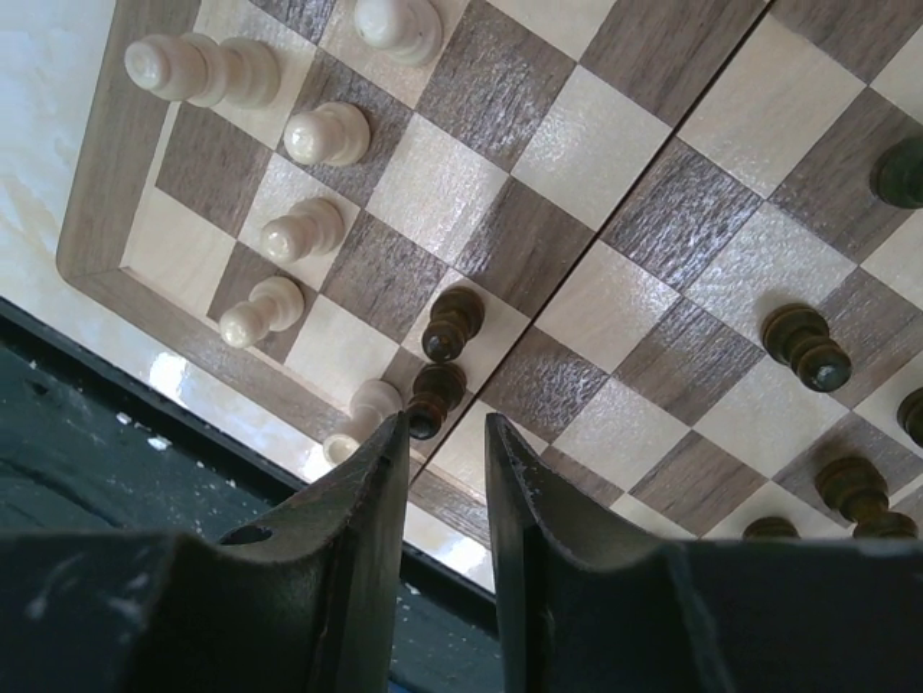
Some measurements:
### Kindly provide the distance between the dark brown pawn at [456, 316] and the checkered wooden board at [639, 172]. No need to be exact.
about 59 mm

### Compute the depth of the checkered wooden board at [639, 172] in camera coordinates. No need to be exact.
about 143 mm

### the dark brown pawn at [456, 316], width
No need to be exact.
about 13 mm

